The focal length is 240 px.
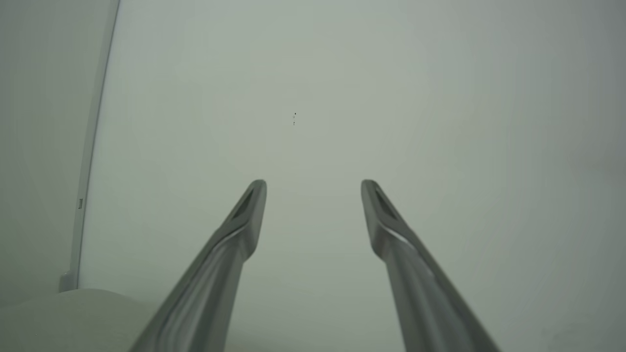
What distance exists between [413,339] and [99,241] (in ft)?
3.844

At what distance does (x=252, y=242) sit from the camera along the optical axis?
8.7cm

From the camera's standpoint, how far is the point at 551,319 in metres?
0.453

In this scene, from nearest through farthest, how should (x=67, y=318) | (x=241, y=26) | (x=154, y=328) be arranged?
1. (x=154, y=328)
2. (x=67, y=318)
3. (x=241, y=26)

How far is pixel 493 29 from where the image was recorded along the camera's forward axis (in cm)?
53.5

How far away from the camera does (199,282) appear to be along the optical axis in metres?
0.064

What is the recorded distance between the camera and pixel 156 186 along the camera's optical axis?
79.6cm

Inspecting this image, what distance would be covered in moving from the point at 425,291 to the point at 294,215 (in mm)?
588

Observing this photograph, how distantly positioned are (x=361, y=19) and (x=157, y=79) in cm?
72.1

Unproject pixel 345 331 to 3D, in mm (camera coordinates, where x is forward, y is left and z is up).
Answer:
(572, -80, -384)

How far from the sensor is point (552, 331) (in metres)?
0.451

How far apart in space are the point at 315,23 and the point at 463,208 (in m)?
0.619

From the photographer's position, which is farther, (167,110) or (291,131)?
(167,110)

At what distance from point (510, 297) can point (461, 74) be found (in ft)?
1.643

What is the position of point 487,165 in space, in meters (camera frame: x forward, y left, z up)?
(0.516, -0.385, 0.018)

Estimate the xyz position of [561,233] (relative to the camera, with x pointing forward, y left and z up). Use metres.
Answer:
(0.465, -0.510, -0.122)

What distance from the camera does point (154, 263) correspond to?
2.528 ft

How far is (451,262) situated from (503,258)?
101 mm

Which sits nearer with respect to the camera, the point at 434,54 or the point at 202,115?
the point at 434,54

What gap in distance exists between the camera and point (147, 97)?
2.781ft

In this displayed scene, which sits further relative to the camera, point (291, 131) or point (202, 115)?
point (202, 115)

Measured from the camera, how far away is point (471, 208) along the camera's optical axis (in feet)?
1.702

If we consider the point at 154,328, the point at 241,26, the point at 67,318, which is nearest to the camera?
the point at 154,328
